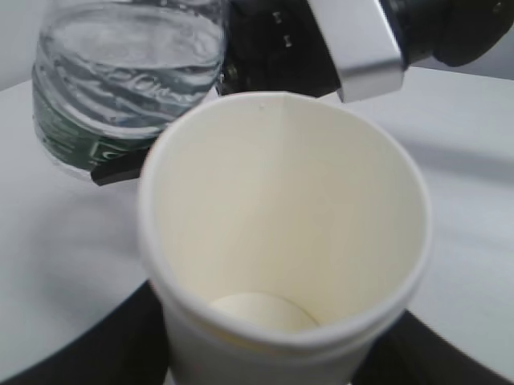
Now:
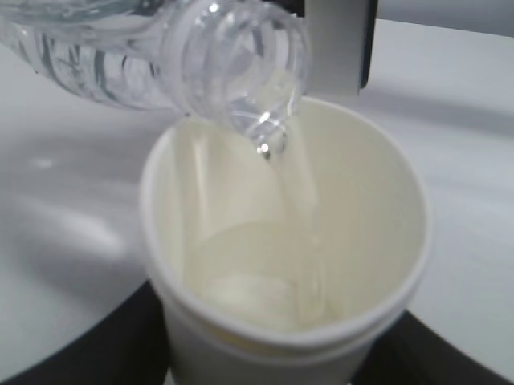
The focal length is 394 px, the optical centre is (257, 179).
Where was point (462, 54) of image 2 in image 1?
[466, 98]
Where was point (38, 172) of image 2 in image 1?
[64, 220]
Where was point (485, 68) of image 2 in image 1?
[489, 113]
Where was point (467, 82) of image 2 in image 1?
[472, 127]
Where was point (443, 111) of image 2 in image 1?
[448, 158]
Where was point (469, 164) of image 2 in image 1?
[474, 213]
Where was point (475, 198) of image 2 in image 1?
[480, 248]
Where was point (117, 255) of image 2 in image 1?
hidden
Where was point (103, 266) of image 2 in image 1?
hidden
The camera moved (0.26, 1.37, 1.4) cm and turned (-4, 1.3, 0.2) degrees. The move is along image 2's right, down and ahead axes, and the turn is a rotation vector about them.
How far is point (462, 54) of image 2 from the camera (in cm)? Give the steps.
Match in image 1: (466, 98)
Lens distortion: small
Corrected for the turn = (466, 98) rotated by (4, -1.3, -0.2) degrees = (458, 69)
Disparity in y = 69 − 54 = 15 px
Pixels from centre = 69 − 179 = -110 px
Depth = (focal length × move down − pixels from centre × move ahead) ÷ disparity = (394 × 1.37 − (-110) × 1.4) ÷ 15 = (539.78 − (-154)) ÷ 15 = 693.78 ÷ 15 = 46.3 cm
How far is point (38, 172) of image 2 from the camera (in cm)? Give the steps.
Match in image 1: (64, 220)
Lens distortion: small
Corrected for the turn = (64, 220) rotated by (4, -1.3, -0.2) degrees = (54, 193)
Disparity in y = 193 − 172 = 21 px
Pixels from centre = 193 − 179 = 14 px
Depth = (focal length × move down − pixels from centre × move ahead) ÷ disparity = (394 × 1.37 − 14 × 1.4) ÷ 21 = (539.78 − 19.6) ÷ 21 = 520.18 ÷ 21 = 24.8 cm
